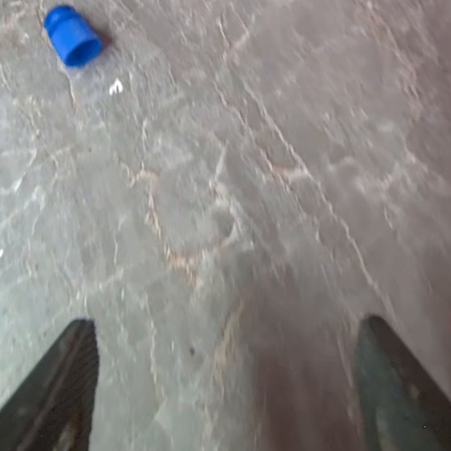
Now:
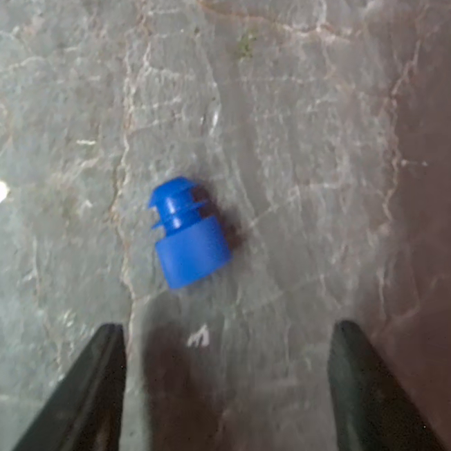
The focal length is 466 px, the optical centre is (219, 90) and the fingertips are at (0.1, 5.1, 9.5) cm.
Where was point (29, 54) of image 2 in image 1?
out of view
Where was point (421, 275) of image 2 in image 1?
[244, 15]
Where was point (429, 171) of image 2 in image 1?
out of view
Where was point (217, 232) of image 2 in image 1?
[85, 25]
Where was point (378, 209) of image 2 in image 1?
out of view
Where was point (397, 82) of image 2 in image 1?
out of view
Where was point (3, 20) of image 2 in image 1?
out of view
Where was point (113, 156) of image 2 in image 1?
[34, 6]
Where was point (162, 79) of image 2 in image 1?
out of view
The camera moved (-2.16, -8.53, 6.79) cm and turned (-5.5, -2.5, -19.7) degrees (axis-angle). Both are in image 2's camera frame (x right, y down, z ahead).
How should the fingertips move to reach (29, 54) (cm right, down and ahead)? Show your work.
Match in image 1: out of view, so can't triangulate
Depth ~ 11.5 cm
Right of the camera = (x - centre x) * depth / focal length = (29 - 219) * 11.5 / 466 = -4.7 cm
Down from the camera = (y - centre y) * depth / focal length = (54 - 90) * 11.5 / 466 = -0.9 cm
Offset = (right, down, depth) - fingertips = (-4.7, -0.9, 11.5) - (0.1, 5.1, 9.5) = (-4.8, -6.0, 2.0) cm
Between the fingers? no
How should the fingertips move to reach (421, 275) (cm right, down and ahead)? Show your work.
Match in image 1: (244, 15)
Lens distortion: small
With the camera's turn undone = (244, 15) rotated by (5.5, 2.5, 19.7) degrees = (297, -15)
Parallax in y = -15 - 275 = -290 px
Pixels from centre = -15 - 90 = -105 px
Depth = (focal length * move down - pixels from centre * move ahead) / parallax = (466 * (-8.53) - (-105) * 6.79) / (-290) = (-3974.98 - (-712.95)) / (-290) = -3262.03 / (-290) = 11.2 cm
Right of the camera ~ 4.9 cm
Down from the camera ~ 4.2 cm
Offset = (right, down, depth) - fingertips = (4.9, 4.2, 11.2) - (0.1, 5.1, 9.5) = (4.8, -0.9, 1.7) cm
Between the fingers? no
